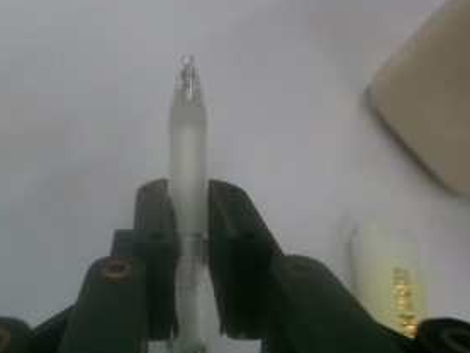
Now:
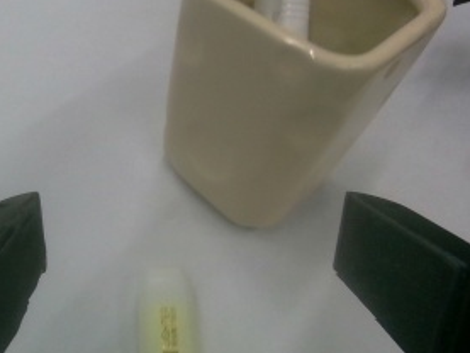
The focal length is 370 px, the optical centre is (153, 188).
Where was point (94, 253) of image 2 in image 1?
[297, 193]
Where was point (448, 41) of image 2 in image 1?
out of view
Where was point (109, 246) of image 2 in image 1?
[312, 188]
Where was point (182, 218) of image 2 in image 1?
[384, 168]
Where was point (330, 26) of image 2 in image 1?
out of view
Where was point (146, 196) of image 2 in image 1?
[346, 137]
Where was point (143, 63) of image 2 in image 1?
out of view
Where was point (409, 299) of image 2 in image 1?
on the gripper
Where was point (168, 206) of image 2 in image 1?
[370, 152]
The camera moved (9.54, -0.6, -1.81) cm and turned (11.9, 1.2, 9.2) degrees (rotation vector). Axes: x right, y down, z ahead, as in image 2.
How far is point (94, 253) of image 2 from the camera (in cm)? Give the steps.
Match in image 1: (297, 193)
Lens distortion: small
With the camera's turn undone = (297, 193) rotated by (-11.9, -1.2, -9.2) degrees = (296, 247)
Disparity in x = 296 - 94 = 202 px
Pixels from centre = 296 - 153 = 143 px
Depth = (focal length · move right - pixels from centre · move ahead) / disparity = (370 · 9.54 - 143 · (-1.81)) / 202 = (3529.8 - (-258.83)) / 202 = 3788.63 / 202 = 18.8 cm
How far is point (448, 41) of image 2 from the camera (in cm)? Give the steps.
Match in image 1: out of view, so can't triangulate
Depth ≈ 33.1 cm
